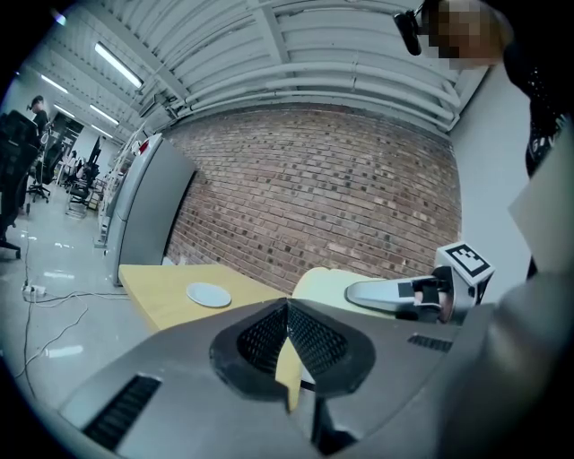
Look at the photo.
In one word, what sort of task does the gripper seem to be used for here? Manipulation
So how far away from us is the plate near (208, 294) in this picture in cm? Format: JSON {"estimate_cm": 42.5}
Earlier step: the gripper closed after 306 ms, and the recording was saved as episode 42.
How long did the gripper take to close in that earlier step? 306 ms
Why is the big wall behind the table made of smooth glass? The wall behind the table is actually made of brick, not glass.
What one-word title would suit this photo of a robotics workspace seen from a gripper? Workshop
